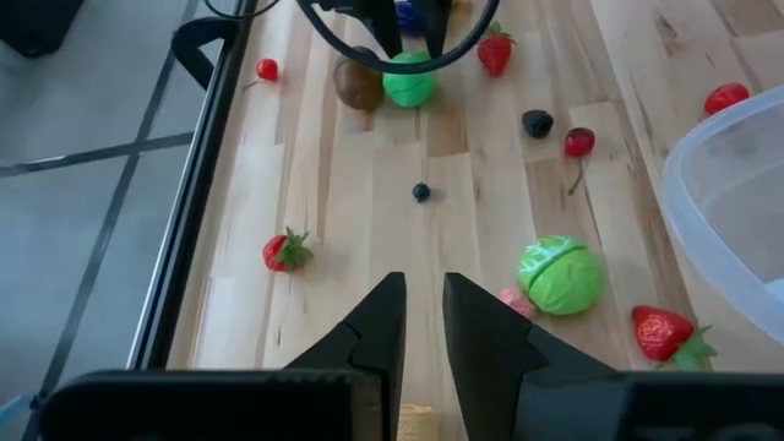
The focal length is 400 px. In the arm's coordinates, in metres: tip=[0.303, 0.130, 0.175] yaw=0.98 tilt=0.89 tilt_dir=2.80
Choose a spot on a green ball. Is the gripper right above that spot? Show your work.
Green ball: at (562, 272)
Going straight down, the gripper lands at: (493, 380)
Offset right in the picture ≈ 0.053 m
Offset up in the picture ≈ 0.056 m
Picture right, in the arm's axes = (cos(yaw), sin(yaw)) = (cos(0.98), sin(0.98)) = (0.557, 0.830)
Picture up, in the arm's axes = (-sin(yaw), cos(yaw)) = (-0.830, 0.557)
Move = offset right × picture right + offset up × picture up = 0.053 × (0.557, 0.830) + 0.056 × (-0.830, 0.557) = (-0.017, 0.075) m
Target = tip + move = (0.303, 0.130) + (-0.017, 0.075) = (0.286, 0.205) m
Length of the move = √((-0.017)² + 0.075²) = 0.077 m
Lined up (within 0.02 m)? 0.077 ≥ 0.02, so no
